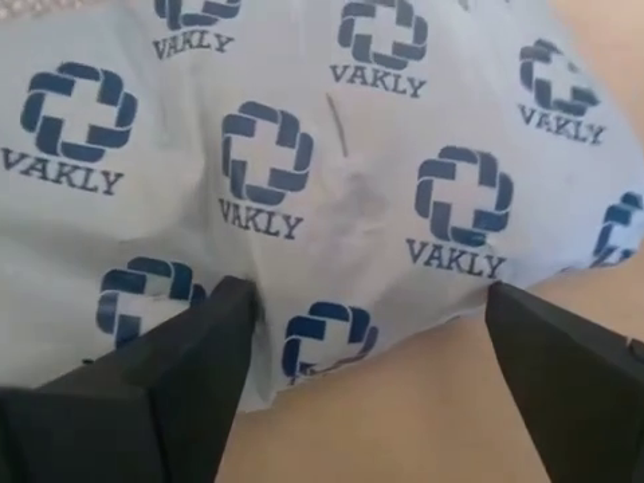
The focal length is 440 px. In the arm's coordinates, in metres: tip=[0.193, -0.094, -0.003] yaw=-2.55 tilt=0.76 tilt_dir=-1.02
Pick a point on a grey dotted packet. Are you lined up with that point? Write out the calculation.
Grey dotted packet: pixel (291, 175)
Spot straight below the gripper: (371, 316)
Offset right in the image ≈ -0.020 m
Offset up in the image ≈ 0.031 m
Image right, in the arm's axes = (cos(yaw), sin(yaw)) = (cos(-2.55), sin(-2.55)) = (-0.830, -0.558)
Image up, in the arm's axes = (-sin(yaw), cos(yaw)) = (0.558, -0.830)
Move = offset right × image right + offset up × image up = -0.020 × (-0.830, -0.558) + 0.031 × (0.558, -0.830) = (0.034, -0.015) m
Target = tip + move = (0.193, -0.094) + (0.034, -0.015) = (0.227, -0.109) m
Length of the move = √(0.034² + (-0.015)²) = 0.037 m
Lined up (within 0.02 m)? 0.037 ≥ 0.02, so no
